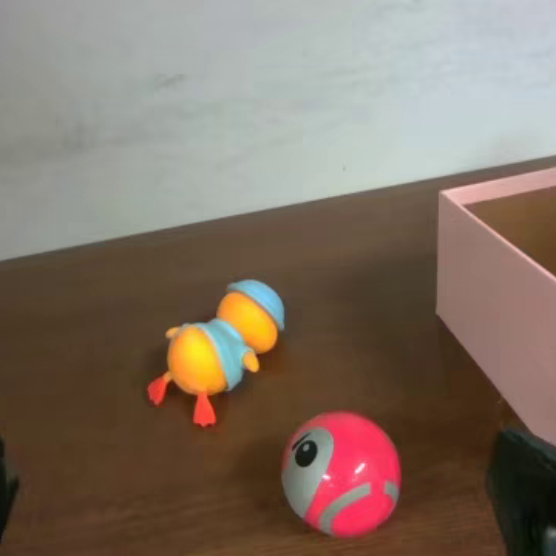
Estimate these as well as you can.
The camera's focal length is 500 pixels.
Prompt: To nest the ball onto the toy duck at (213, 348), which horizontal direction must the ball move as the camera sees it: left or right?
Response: left

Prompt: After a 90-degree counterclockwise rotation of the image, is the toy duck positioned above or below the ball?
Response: below

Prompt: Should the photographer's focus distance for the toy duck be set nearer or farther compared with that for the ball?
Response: farther

